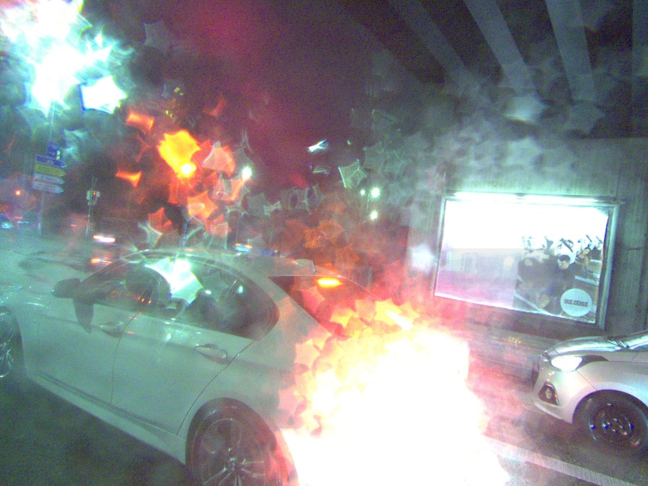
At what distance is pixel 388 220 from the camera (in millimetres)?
18061

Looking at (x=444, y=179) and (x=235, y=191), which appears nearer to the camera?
(x=444, y=179)

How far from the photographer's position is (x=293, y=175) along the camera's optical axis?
29.8m

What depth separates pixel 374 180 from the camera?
118 ft

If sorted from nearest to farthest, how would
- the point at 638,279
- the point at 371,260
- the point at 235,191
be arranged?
the point at 638,279, the point at 371,260, the point at 235,191

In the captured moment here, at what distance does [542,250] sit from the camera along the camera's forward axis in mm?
9694

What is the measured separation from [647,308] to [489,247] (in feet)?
11.2

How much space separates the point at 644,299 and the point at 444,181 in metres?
5.12

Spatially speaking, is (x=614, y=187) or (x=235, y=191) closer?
(x=614, y=187)

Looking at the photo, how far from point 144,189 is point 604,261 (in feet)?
134

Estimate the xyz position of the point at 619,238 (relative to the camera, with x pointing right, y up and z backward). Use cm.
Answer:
(655, 9, -909)

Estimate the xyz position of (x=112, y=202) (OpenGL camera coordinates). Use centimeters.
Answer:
(-2852, 517, -5470)

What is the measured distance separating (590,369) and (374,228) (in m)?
13.9

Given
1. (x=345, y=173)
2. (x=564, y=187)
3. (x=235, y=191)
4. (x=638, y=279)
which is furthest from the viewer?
(x=235, y=191)

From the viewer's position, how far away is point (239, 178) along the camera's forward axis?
7472 cm

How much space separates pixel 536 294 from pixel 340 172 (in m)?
28.6

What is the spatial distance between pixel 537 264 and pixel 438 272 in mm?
2311

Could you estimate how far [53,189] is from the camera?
24718 mm

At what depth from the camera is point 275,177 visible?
29.9 m

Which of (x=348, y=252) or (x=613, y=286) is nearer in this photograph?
(x=613, y=286)

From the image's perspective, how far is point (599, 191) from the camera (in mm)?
9357

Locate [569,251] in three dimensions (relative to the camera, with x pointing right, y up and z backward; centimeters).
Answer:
(567, -19, -946)

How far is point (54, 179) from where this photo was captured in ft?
81.1
